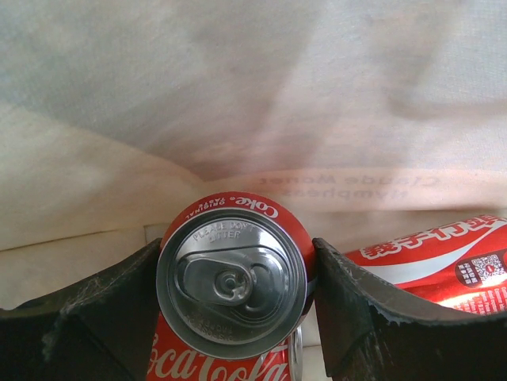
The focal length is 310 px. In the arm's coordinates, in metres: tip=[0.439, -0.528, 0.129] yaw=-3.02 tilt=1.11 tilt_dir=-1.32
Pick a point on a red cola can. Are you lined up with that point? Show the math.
Red cola can: at (236, 266)
Going straight down, the gripper lands at: (240, 245)
Offset right in the image: about 0.010 m
Offset up in the image: about -0.011 m
Image right, in the arm's axes = (cos(yaw), sin(yaw)) = (cos(-3.02), sin(-3.02)) = (-0.993, -0.121)
Image up, in the arm's axes = (-sin(yaw), cos(yaw)) = (0.121, -0.993)
Move = offset right * image right + offset up * image up = 0.010 * (-0.993, -0.121) + (-0.011) * (0.121, -0.993) = (-0.011, 0.010) m
Target = tip + move = (0.439, -0.528) + (-0.011, 0.010) = (0.428, -0.518) m
Distance to move = sqrt((-0.011)^2 + 0.010^2) = 0.015 m
Lined up (within 0.02 m)? 0.015 < 0.02, so yes
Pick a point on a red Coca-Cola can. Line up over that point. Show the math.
Red Coca-Cola can: at (451, 263)
Going straight down, the gripper lands at: (240, 245)
Offset right in the image: about 0.104 m
Offset up in the image: about -0.010 m
Image right, in the arm's axes = (cos(yaw), sin(yaw)) = (cos(-3.02), sin(-3.02)) = (-0.993, -0.121)
Image up, in the arm's axes = (-sin(yaw), cos(yaw)) = (0.121, -0.993)
Move = offset right * image right + offset up * image up = 0.104 * (-0.993, -0.121) + (-0.010) * (0.121, -0.993) = (-0.104, -0.003) m
Target = tip + move = (0.439, -0.528) + (-0.104, -0.003) = (0.335, -0.531) m
Distance to move = sqrt((-0.104)^2 + (-0.003)^2) = 0.104 m
Lined up before moving (within 0.02 m)? 0.104 >= 0.02, so no
